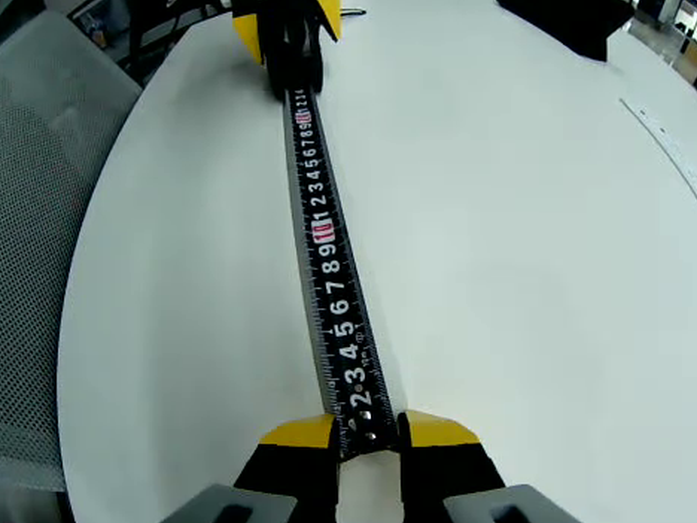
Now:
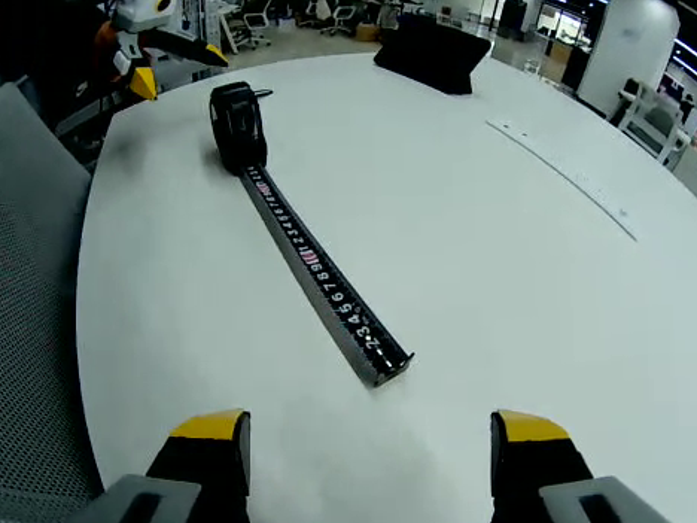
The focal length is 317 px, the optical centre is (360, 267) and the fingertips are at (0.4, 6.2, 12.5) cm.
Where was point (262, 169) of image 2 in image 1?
[313, 94]
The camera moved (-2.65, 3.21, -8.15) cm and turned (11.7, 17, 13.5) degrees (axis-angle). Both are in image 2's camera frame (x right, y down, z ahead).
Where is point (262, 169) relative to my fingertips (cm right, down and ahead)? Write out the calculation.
Same point in image 1: (313, 94)
Lens distortion: noticeable, but triangulation still works here
With the camera's turn undone = (313, 94) rotated by (-11.7, -17, -13.5) degrees = (184, 184)
Shift in x = 184 - 262 = -78 px
Pixels from centre = 184 - 360 = -176 px
Depth = (focal length * move right - pixels from centre * move ahead) / shift = (317 * (-2.65) - (-176) * (-8.15)) / (-78) = (-840.05 - 1434.4) / (-78) = -2274.45 / (-78) = 29.2 cm
Right of the camera ≈ -9.6 cm
Down from the camera ≈ -9.7 cm
Offset = (right, down, depth) - fingertips = (-9.6, -9.7, 29.2) - (0.4, 6.2, 12.5) = (-10.0, -15.9, 16.7) cm
Between the fingers? no
